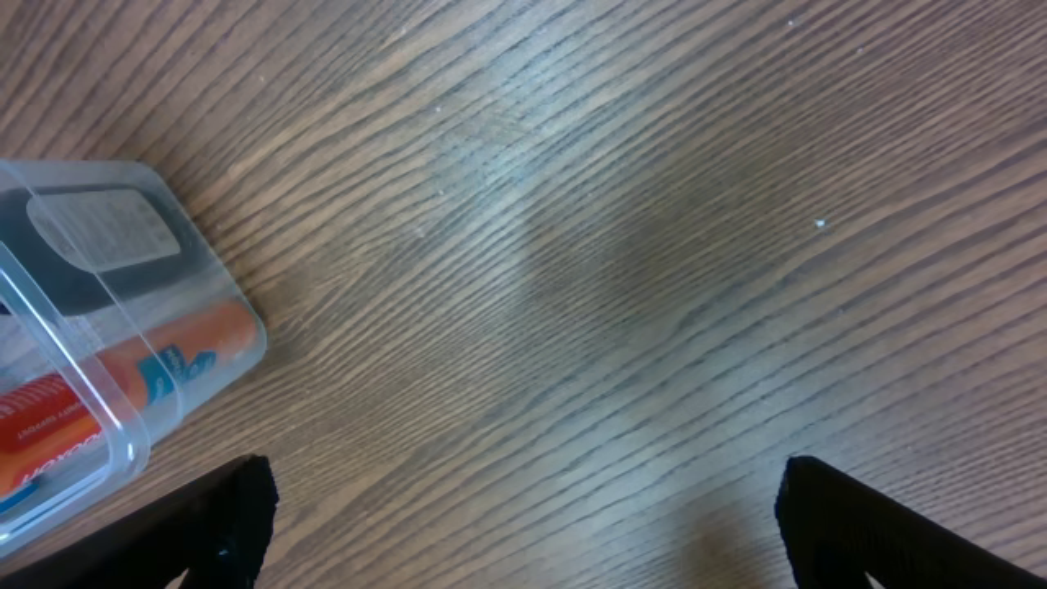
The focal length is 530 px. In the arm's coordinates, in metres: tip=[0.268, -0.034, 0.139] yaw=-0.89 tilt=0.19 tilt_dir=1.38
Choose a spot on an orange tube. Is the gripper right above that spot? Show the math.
Orange tube: pixel (49, 426)
Spot straight below the gripper: (562, 277)
Gap right in the image ≈ -0.162 m
Gap up in the image ≈ -0.031 m
Image right, in the arm's axes = (cos(yaw), sin(yaw)) = (cos(-0.89), sin(-0.89)) = (0.629, -0.777)
Image up, in the arm's axes = (-sin(yaw), cos(yaw)) = (0.777, 0.629)
Move = gap right · image right + gap up · image up = -0.162 · (0.629, -0.777) + (-0.031) · (0.777, 0.629) = (-0.126, 0.106) m
Goal = tip + move = (0.268, -0.034) + (-0.126, 0.106) = (0.142, 0.072) m
Length of the move = √((-0.126)² + 0.106²) = 0.165 m
Lined up (within 0.02 m)? 0.165 ≥ 0.02, so no
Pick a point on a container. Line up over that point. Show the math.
Container: pixel (133, 329)
Spot straight below the gripper: (562, 277)
Gap right in the image ≈ -0.161 m
Gap up in the image ≈ -0.011 m
Image right, in the arm's axes = (cos(yaw), sin(yaw)) = (cos(-0.89), sin(-0.89)) = (0.629, -0.777)
Image up, in the arm's axes = (-sin(yaw), cos(yaw)) = (0.777, 0.629)
Move = gap right · image right + gap up · image up = -0.161 · (0.629, -0.777) + (-0.011) · (0.777, 0.629) = (-0.110, 0.118) m
Goal = tip + move = (0.268, -0.034) + (-0.110, 0.118) = (0.158, 0.084) m
Length of the move = √((-0.110)² + 0.118²) = 0.161 m
Lined up to begin with (within 0.02 m)? 0.161 ≥ 0.02, so no
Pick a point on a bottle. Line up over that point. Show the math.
Bottle: pixel (82, 231)
Spot straight below the gripper: (562, 277)
Gap right in the image ≈ -0.187 m
Gap up in the image ≈ 0.024 m
Image right, in the arm's axes = (cos(yaw), sin(yaw)) = (cos(-0.89), sin(-0.89)) = (0.629, -0.777)
Image up, in the arm's axes = (-sin(yaw), cos(yaw)) = (0.777, 0.629)
Move = gap right · image right + gap up · image up = -0.187 · (0.629, -0.777) + 0.024 · (0.777, 0.629) = (-0.099, 0.160) m
Goal = tip + move = (0.268, -0.034) + (-0.099, 0.160) = (0.169, 0.126) m
Length of the move = √((-0.099)² + 0.160²) = 0.188 m
Lined up to begin with (within 0.02 m)? 0.188 ≥ 0.02, so no
